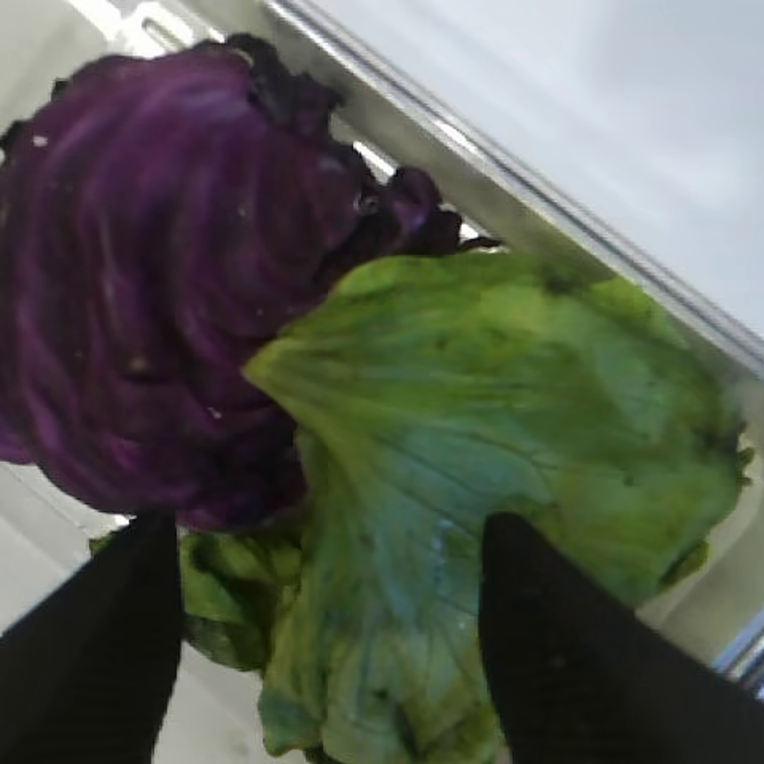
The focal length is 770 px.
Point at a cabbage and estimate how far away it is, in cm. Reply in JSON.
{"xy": [177, 207], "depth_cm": 15.3}
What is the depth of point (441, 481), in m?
0.155
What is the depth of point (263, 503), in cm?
15.9
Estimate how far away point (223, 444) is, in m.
0.154
